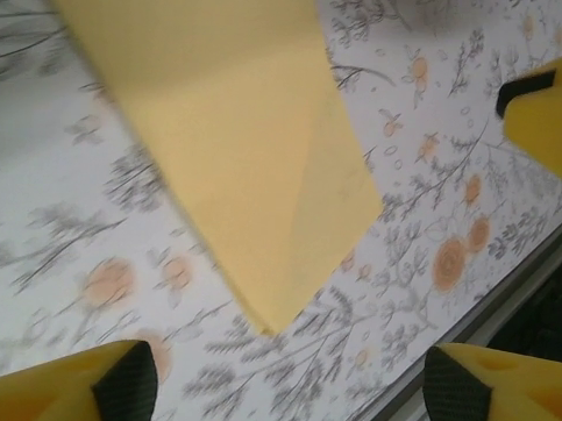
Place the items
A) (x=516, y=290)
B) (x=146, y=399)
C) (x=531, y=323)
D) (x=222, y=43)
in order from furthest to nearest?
1. (x=531, y=323)
2. (x=516, y=290)
3. (x=222, y=43)
4. (x=146, y=399)

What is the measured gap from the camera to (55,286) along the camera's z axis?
0.158m

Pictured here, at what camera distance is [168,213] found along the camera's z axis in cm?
17.9

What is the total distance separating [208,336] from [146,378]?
11.2cm

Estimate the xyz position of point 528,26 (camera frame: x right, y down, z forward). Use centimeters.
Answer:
(18.7, -13.9, 32.8)

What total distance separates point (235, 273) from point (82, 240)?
68mm

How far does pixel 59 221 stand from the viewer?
0.509 feet

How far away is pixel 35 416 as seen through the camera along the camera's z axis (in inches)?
2.84

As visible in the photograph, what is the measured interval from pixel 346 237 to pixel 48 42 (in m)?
0.163

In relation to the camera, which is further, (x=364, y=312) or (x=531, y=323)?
(x=531, y=323)

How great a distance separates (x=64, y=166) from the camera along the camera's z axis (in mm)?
152

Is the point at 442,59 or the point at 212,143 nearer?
the point at 212,143

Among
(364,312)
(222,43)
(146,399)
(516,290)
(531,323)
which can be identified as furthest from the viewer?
(531,323)

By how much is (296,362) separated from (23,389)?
17.9 cm

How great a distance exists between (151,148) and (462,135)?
0.214m

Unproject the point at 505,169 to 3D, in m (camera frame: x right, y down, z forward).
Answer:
(0.174, -0.032, 0.343)

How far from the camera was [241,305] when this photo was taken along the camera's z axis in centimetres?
20.9

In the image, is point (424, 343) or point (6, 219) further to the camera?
point (424, 343)

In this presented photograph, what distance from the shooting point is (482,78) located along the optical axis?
0.300 m

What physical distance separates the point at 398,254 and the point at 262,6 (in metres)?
0.164

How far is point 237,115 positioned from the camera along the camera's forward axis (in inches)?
7.45

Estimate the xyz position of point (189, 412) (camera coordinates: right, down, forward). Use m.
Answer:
(-0.040, 0.088, 0.202)

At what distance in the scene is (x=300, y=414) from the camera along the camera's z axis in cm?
24.8
